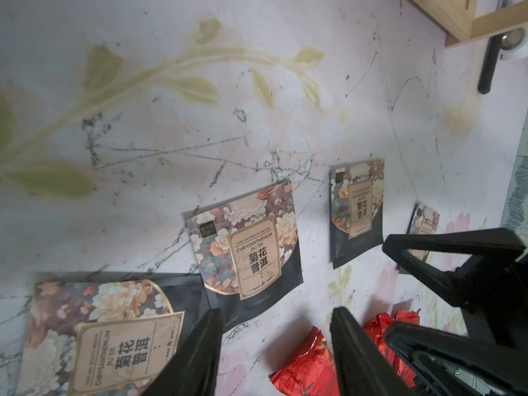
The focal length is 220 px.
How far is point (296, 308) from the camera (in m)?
0.199
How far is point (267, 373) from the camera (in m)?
0.193
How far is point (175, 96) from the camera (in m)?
0.122
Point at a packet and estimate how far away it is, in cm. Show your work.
Position in the image: (355, 180)
Endpoints: (356, 256), (357, 163)
Span in the image = √((357 - 356)² + (256 - 163)²) = 93 px
True span ≈ 8.9 cm
Distance from the camera = focal length · true span / span in the image = 220 · 8.9 / 93 = 21.1 cm
